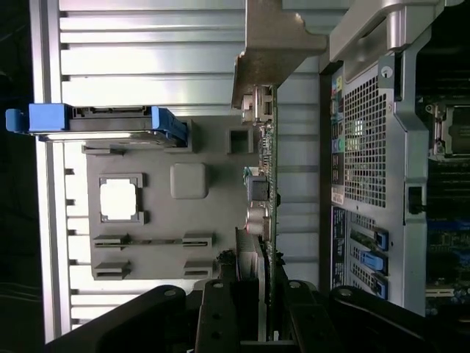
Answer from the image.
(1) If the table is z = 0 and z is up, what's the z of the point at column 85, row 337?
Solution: 0.292 m.
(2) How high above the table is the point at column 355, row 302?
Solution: 0.268 m.
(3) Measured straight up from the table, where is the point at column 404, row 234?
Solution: 0.154 m.
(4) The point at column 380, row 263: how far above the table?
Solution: 0.125 m.
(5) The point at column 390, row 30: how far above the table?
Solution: 0.146 m.
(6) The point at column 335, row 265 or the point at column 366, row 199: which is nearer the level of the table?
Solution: The point at column 335, row 265.
